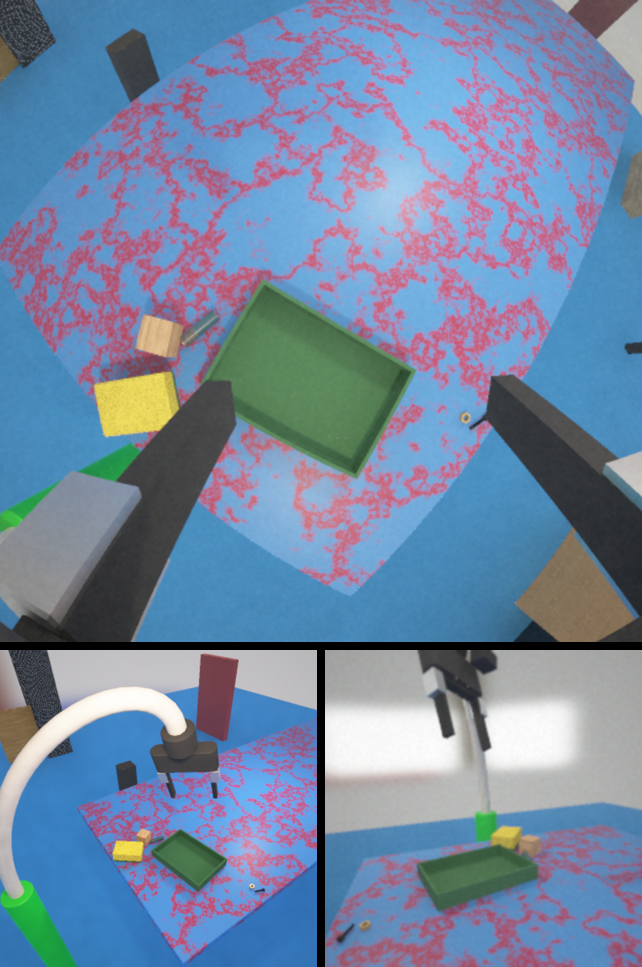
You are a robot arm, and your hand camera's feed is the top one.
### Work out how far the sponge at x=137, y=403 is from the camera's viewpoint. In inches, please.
Roughly 12.5 in from the viewpoint.

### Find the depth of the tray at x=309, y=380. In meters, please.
The depth is 0.376 m.

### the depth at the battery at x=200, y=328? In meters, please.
I'd say 0.358 m.

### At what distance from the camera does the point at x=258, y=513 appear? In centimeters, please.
I'd estimate 35.3 cm.

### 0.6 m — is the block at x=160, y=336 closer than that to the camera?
Yes

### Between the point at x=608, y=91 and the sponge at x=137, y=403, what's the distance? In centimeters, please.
approx 132.9 cm

